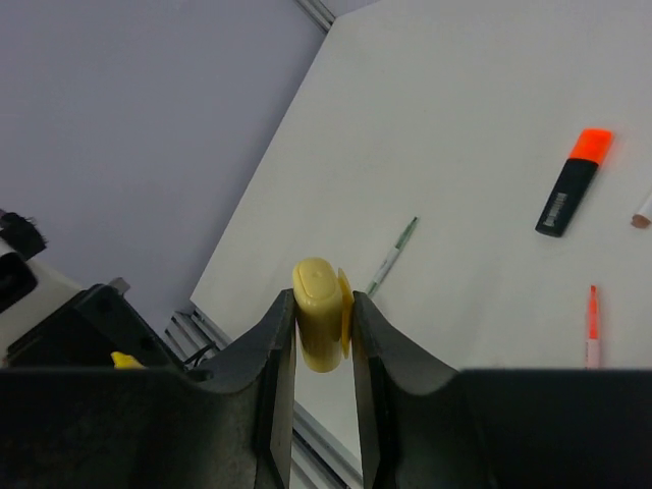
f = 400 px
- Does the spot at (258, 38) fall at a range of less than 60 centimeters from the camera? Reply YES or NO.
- NO
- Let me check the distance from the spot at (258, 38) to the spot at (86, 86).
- about 34.9 centimeters
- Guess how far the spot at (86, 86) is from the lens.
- about 67.3 centimeters
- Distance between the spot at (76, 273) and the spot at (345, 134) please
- about 54.9 centimeters
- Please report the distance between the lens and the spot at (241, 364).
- about 8.2 centimeters
